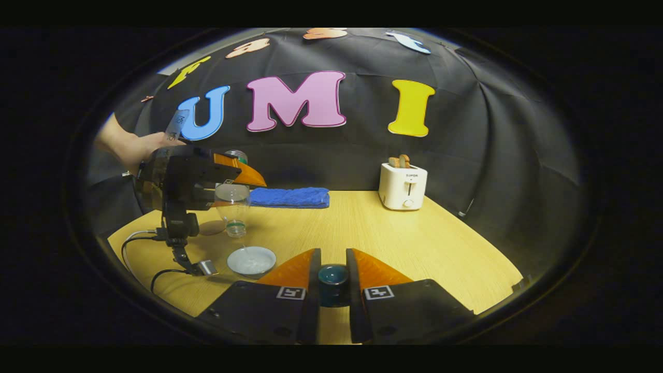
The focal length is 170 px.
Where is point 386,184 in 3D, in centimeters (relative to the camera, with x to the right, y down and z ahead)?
(18.1, -2.3, 53.4)

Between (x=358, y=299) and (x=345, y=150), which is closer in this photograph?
(x=358, y=299)

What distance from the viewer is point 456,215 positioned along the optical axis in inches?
27.27

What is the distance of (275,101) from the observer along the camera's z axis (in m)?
0.523

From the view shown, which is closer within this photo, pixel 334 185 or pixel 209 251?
pixel 209 251

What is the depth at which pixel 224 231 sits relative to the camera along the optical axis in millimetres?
386

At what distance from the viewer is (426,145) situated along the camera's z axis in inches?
22.55

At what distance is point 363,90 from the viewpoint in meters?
0.502

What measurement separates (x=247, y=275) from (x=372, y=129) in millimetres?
623

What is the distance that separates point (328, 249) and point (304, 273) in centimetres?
25.2

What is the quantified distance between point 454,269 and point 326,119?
63.2 centimetres

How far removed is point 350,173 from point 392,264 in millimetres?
470

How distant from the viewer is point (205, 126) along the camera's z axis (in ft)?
1.759

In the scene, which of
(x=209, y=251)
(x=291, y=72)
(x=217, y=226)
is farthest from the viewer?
(x=291, y=72)

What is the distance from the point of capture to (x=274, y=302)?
0.056m

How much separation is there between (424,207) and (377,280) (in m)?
0.535

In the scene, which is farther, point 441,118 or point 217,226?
point 441,118

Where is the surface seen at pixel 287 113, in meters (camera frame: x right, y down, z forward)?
(-0.171, -0.330, 0.546)

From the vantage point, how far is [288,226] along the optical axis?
44.0cm

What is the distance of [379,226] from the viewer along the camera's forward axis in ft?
1.399

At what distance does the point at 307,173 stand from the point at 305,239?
14.59 inches

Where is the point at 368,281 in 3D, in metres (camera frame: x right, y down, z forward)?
(0.022, 0.062, 0.084)

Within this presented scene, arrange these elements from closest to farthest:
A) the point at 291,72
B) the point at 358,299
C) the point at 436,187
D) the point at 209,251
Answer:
1. the point at 358,299
2. the point at 209,251
3. the point at 291,72
4. the point at 436,187
